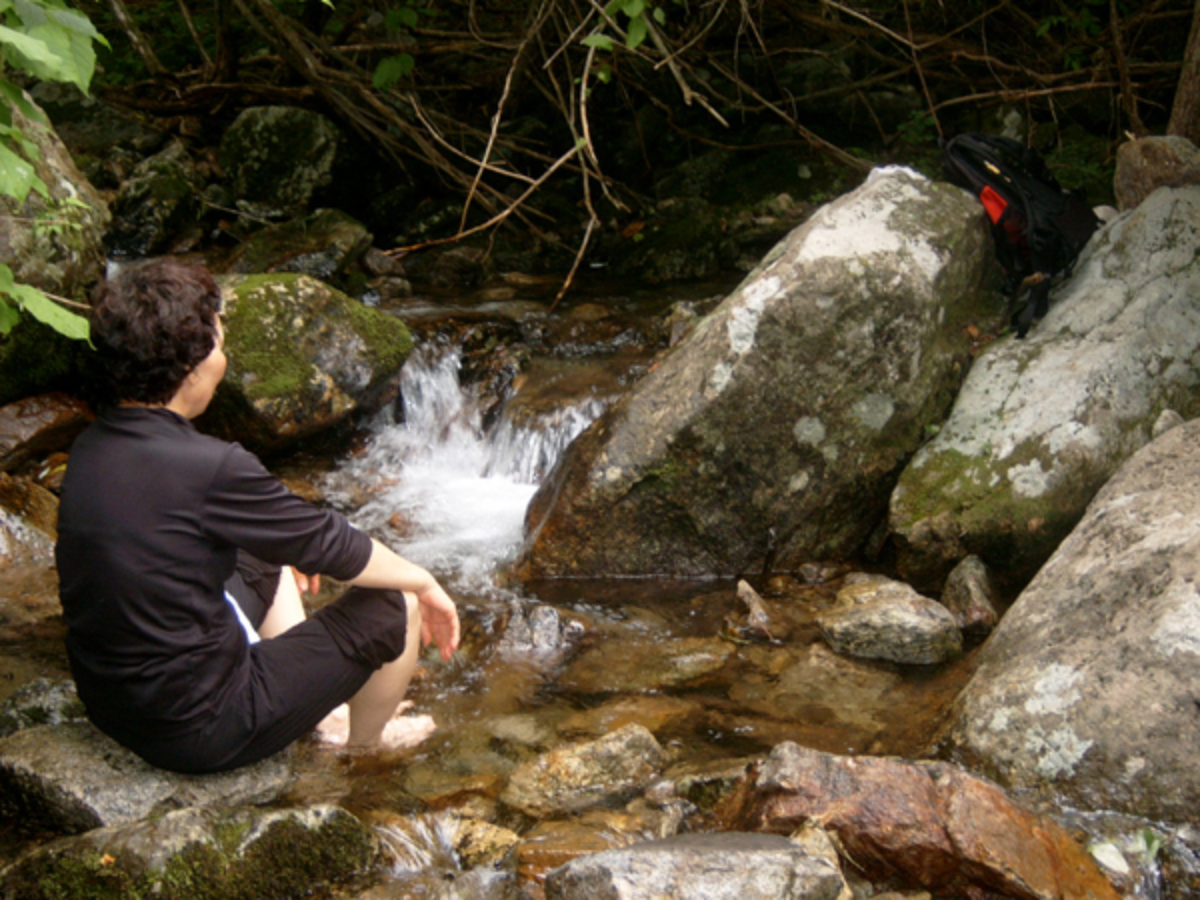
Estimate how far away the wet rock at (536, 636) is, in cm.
410.2
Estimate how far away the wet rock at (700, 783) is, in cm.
292.4
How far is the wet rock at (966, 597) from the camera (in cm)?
415.2
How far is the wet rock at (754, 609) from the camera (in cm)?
418.8
